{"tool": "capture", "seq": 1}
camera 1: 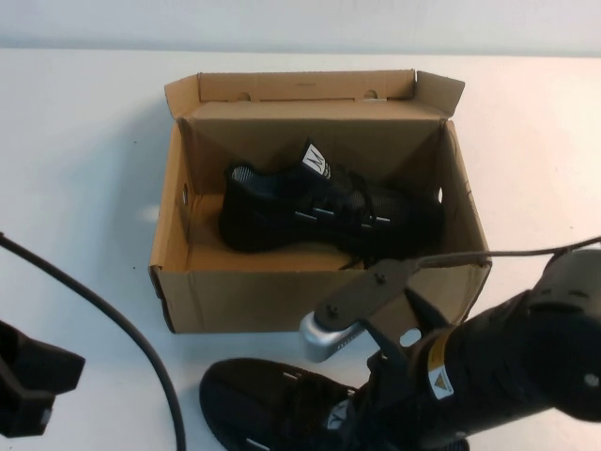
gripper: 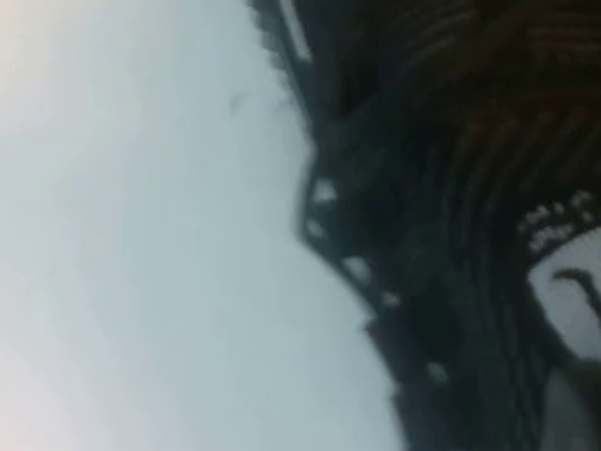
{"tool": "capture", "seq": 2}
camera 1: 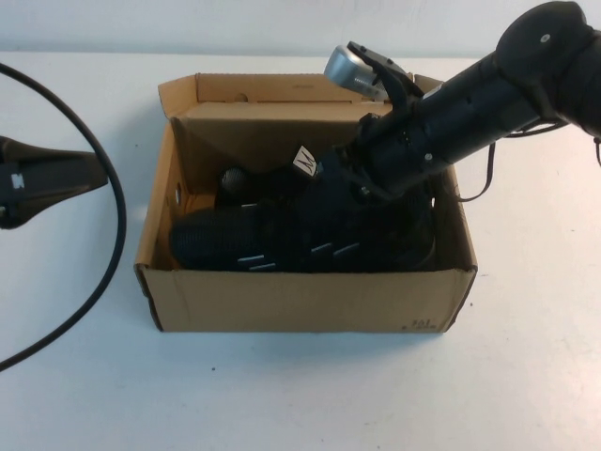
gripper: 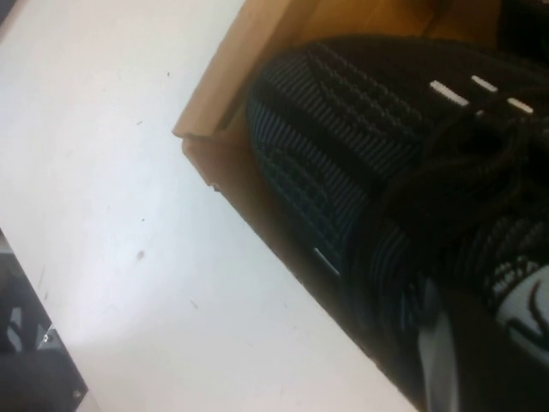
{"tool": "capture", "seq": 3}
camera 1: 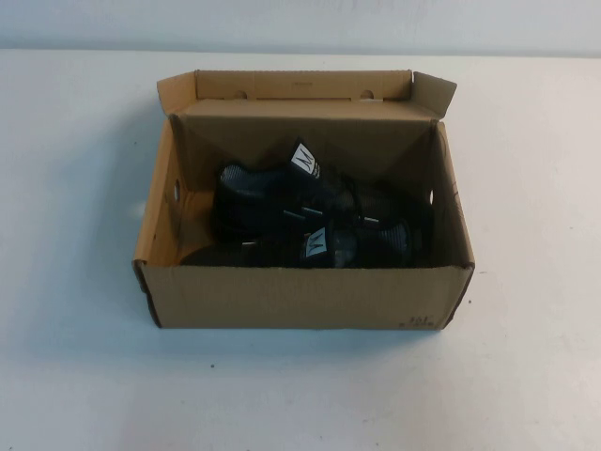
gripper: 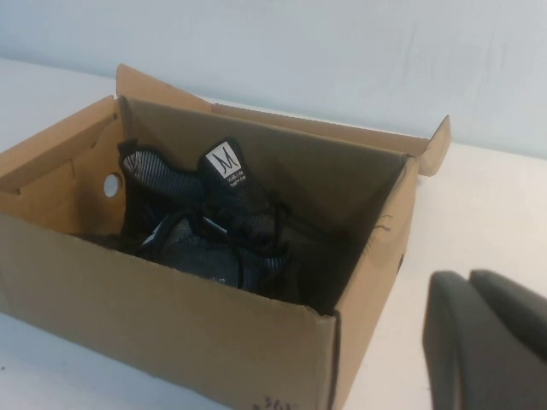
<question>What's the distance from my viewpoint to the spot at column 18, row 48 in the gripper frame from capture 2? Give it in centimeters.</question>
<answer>64.3 cm</answer>
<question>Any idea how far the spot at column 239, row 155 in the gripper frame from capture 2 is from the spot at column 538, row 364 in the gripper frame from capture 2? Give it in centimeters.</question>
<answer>19.2 cm</answer>
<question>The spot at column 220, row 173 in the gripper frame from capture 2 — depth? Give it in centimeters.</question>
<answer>24.1 cm</answer>
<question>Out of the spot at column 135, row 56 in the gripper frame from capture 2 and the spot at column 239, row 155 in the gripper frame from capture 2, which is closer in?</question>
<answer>The spot at column 239, row 155 in the gripper frame from capture 2</answer>
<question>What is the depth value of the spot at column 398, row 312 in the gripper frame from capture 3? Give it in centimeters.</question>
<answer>45.5 cm</answer>
